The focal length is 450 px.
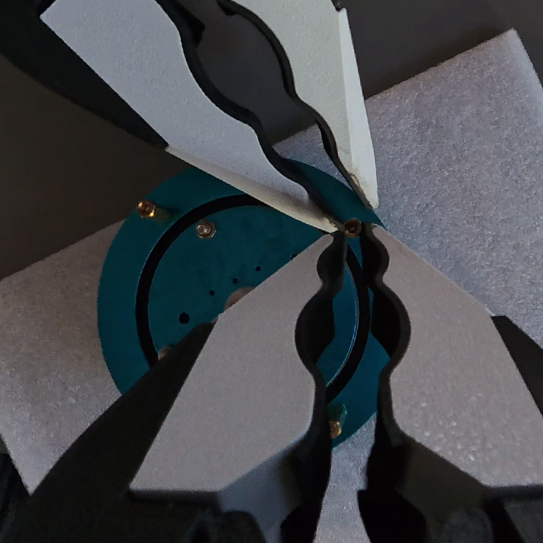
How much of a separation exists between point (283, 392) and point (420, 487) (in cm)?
2.7

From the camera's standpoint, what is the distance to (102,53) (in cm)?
13.0

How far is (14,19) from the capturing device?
0.416 ft

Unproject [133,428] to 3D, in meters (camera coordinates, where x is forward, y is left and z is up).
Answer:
(0.079, 0.021, -0.025)

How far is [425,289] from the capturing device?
0.100 metres

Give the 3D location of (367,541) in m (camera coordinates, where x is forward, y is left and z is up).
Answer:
(0.196, -0.045, -0.121)

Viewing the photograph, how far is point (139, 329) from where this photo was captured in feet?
0.632

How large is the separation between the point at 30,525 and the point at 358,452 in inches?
6.03

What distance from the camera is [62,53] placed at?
130 millimetres

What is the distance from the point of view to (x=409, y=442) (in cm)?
6.7

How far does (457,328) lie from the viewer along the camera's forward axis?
0.287ft

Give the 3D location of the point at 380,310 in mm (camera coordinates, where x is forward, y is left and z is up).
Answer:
(101, -26, -9)

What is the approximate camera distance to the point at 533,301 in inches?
6.77

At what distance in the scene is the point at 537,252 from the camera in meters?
0.171
